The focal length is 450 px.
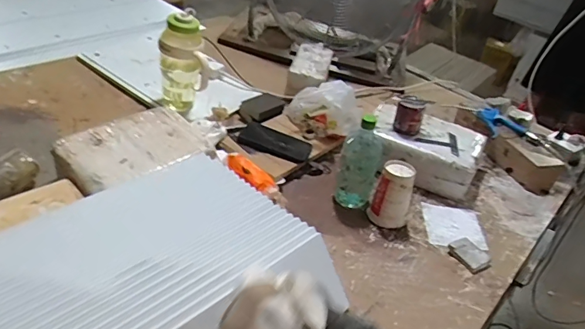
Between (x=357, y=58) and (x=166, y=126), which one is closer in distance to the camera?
(x=166, y=126)

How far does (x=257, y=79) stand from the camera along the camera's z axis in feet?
4.843

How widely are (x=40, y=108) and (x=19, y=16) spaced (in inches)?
35.01

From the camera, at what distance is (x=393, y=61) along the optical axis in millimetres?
1497

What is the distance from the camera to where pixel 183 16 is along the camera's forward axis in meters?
1.030

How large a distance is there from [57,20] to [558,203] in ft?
5.899

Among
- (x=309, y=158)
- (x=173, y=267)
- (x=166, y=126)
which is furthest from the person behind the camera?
(x=309, y=158)

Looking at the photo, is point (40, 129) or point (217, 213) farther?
point (40, 129)

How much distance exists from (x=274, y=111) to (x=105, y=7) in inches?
43.93

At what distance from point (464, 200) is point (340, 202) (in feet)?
0.964

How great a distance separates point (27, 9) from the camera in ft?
5.711

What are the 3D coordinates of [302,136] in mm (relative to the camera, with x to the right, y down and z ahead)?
(25, -69, 1112)

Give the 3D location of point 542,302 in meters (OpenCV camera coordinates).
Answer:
(1.028, 0.570, 1.853)

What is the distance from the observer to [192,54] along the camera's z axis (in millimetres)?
1034

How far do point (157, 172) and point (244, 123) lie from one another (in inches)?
13.80

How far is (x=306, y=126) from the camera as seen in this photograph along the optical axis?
113.5 centimetres

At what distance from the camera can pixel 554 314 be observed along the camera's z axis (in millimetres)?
1826

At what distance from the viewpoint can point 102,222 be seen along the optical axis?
74.7 centimetres

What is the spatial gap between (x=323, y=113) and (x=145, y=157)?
0.451m

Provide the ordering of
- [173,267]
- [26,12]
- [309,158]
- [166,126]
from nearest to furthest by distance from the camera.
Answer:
[173,267] → [166,126] → [309,158] → [26,12]

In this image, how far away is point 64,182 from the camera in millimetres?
817

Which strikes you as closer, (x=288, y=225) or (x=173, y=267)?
(x=173, y=267)

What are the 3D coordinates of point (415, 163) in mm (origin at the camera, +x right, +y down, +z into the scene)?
(279, -3, 1020)
